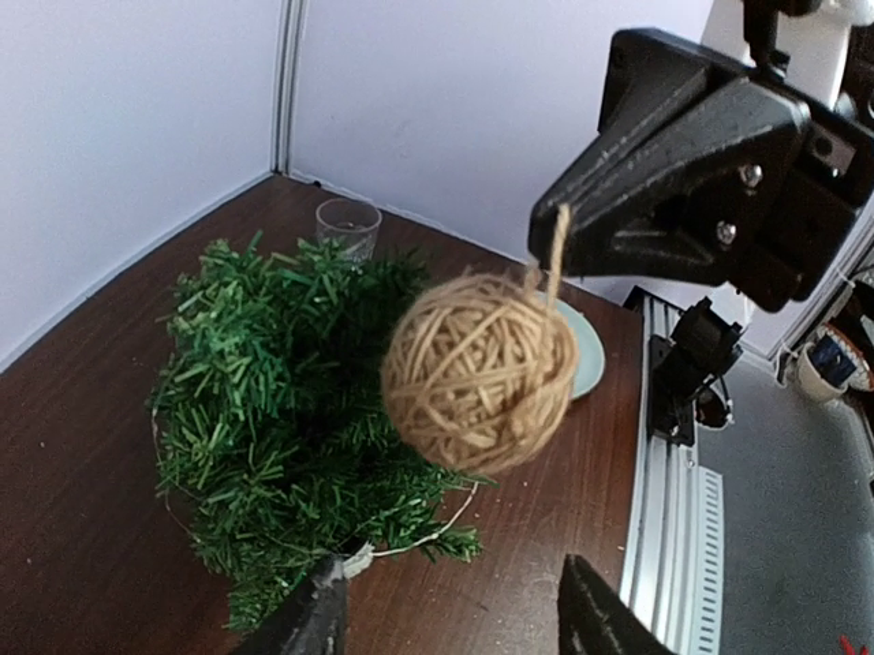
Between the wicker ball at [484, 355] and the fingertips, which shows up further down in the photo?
the fingertips

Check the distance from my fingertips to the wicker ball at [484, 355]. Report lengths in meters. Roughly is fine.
0.05 m

